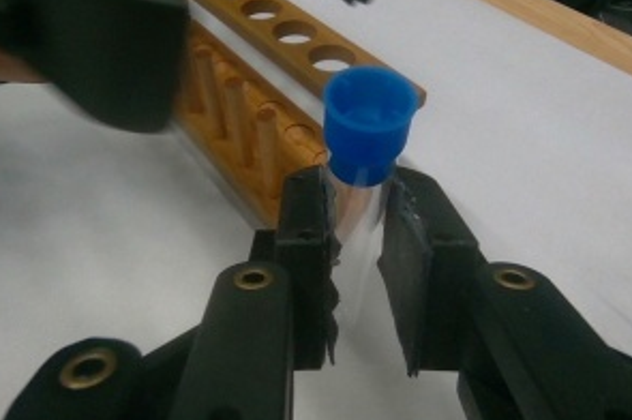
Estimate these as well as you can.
Q: Report the longest visible dimension of the blue cap located at (369, 93).
A: 0.019 meters
Q: Ignore everything else; how wide is the blue cap located at (369, 93)?
A: 0.012 meters
Q: I'd like the distance from the camera to the blue cap located at (369, 93).
A: 0.071 meters
